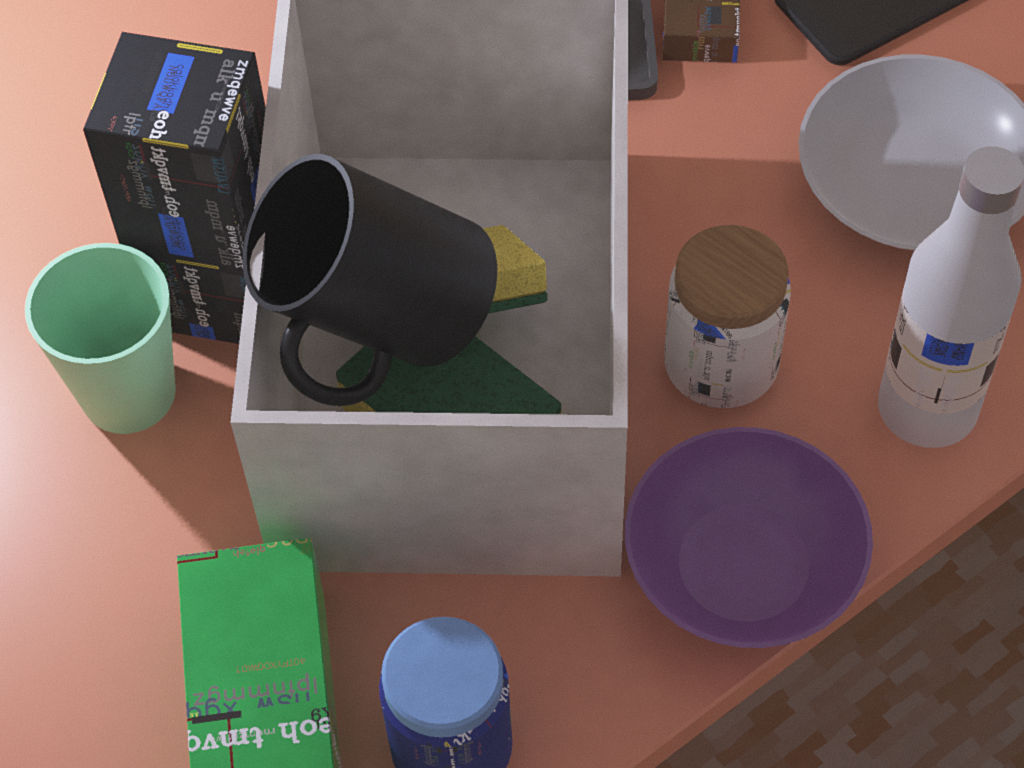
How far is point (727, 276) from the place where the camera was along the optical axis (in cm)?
119.8

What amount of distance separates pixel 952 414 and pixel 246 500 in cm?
41.1

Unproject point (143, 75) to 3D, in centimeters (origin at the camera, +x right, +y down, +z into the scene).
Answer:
(-20.0, -16.7, 115.9)

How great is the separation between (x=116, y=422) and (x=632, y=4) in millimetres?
453

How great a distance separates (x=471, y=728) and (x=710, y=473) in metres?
0.239

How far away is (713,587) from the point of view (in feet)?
3.960

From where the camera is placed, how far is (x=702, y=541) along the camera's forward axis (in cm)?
122.2

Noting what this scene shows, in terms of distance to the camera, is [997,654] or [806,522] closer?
[806,522]

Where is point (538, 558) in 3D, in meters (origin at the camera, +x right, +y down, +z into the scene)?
(0.015, 0.098, 1.200)

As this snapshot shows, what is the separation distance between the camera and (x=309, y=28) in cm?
126.3

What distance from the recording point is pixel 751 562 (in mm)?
1215

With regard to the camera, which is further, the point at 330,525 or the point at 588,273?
the point at 588,273

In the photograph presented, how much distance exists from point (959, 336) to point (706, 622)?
210mm

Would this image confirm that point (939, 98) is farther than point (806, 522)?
Yes

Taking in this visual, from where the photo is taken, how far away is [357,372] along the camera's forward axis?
4.073 feet

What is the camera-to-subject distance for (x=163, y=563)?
1.228m

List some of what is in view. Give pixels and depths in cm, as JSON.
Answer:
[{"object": "cup", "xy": [107, 321], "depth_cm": 127.1}, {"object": "mug", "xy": [379, 277], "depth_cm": 109.2}]

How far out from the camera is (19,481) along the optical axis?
1.258 meters
